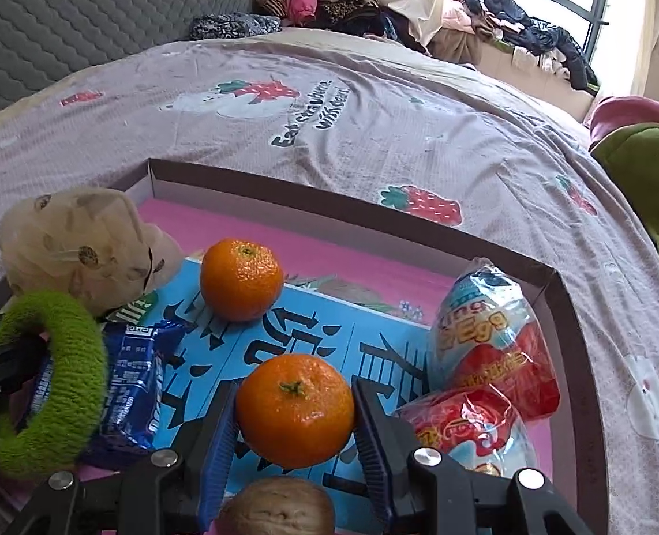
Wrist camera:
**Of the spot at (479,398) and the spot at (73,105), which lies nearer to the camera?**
the spot at (479,398)

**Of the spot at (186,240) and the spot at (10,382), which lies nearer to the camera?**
the spot at (10,382)

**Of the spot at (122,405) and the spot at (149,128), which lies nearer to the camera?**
the spot at (122,405)

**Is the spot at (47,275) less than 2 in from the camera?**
no

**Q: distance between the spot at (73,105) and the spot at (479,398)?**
around 21.8 in

